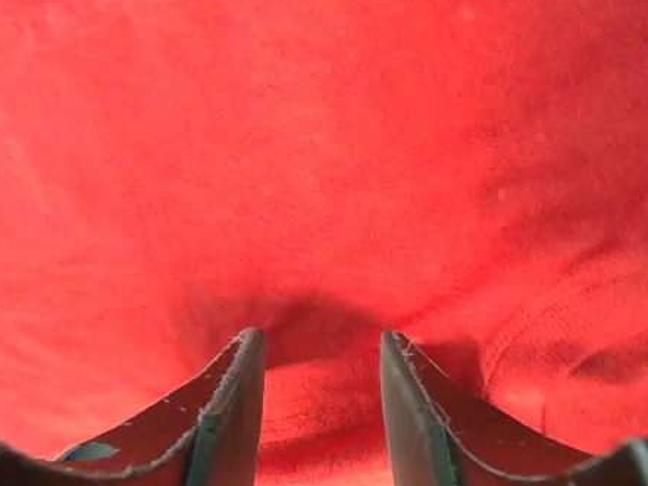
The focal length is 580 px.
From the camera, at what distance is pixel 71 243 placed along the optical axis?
257 mm

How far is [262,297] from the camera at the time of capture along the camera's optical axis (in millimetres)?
220

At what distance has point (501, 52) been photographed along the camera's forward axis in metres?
0.15

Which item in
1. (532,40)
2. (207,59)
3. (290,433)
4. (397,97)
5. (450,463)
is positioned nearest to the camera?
(450,463)

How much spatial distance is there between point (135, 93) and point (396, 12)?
10.1 cm

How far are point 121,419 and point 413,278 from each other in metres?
0.19

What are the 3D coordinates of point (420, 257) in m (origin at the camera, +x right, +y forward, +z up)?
(0.031, 0.183, -0.005)

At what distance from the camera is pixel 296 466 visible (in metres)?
0.21

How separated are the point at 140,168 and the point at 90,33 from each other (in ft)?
0.16

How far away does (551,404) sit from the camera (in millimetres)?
182

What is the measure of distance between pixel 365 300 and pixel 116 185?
0.11 m

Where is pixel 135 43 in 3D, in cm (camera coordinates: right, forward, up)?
(-6.4, 19.9, 6.8)

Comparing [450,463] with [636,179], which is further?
[636,179]

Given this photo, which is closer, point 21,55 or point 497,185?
point 497,185

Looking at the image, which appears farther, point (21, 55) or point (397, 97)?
point (21, 55)

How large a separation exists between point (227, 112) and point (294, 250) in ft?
0.17

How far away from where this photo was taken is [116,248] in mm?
246

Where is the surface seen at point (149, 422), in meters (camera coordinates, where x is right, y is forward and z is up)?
(-0.027, 0.087, -0.027)

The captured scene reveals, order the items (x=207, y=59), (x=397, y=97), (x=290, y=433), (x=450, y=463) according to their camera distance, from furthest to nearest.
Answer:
1. (x=290, y=433)
2. (x=207, y=59)
3. (x=397, y=97)
4. (x=450, y=463)

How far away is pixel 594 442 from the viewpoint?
180mm

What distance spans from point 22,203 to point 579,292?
0.767ft

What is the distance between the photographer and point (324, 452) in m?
0.20

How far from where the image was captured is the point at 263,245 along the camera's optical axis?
210 millimetres
